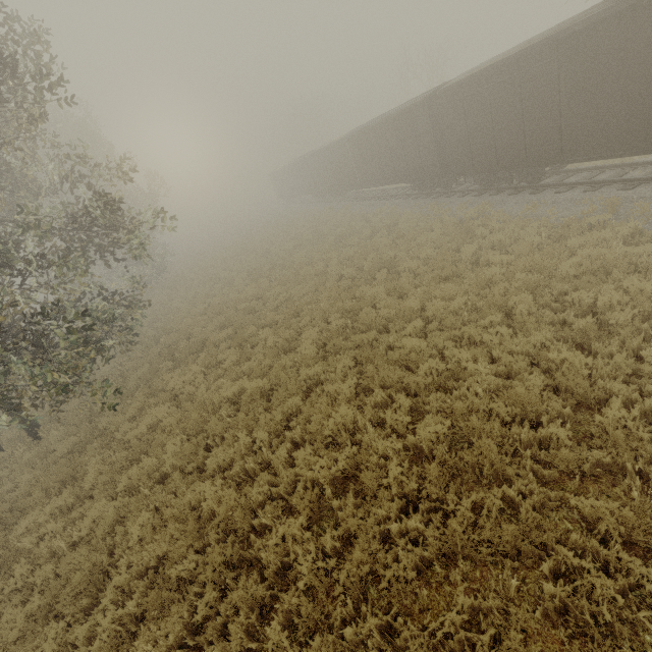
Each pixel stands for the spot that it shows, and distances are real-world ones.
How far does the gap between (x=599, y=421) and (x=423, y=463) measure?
107 inches

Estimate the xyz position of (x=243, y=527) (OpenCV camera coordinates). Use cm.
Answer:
(-146, 357, 579)

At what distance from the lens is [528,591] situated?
3787 millimetres

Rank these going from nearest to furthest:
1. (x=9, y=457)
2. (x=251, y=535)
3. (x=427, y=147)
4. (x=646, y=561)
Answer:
1. (x=646, y=561)
2. (x=251, y=535)
3. (x=9, y=457)
4. (x=427, y=147)

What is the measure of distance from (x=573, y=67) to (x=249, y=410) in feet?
44.1

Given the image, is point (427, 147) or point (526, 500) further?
point (427, 147)

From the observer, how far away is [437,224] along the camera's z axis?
14.6 metres

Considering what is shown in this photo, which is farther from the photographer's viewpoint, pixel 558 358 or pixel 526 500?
pixel 558 358

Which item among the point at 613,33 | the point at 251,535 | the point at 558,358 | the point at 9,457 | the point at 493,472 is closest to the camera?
the point at 493,472

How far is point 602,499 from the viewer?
4.00 meters

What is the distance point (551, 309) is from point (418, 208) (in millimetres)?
12673

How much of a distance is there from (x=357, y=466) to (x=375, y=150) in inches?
798

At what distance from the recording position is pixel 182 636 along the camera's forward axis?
4531 mm

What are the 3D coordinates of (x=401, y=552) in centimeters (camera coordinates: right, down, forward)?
(100, 297, 428)

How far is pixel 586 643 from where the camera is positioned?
3277mm

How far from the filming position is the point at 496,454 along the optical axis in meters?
4.81

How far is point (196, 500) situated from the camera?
21.1 feet

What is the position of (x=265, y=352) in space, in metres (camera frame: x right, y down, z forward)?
(-2.05, 0.91, 11.02)

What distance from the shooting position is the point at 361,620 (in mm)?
4121

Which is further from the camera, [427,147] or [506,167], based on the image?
[427,147]

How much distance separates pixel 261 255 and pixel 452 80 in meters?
15.9

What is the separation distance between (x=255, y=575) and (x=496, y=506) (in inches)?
141

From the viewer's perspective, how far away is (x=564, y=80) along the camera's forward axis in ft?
32.4
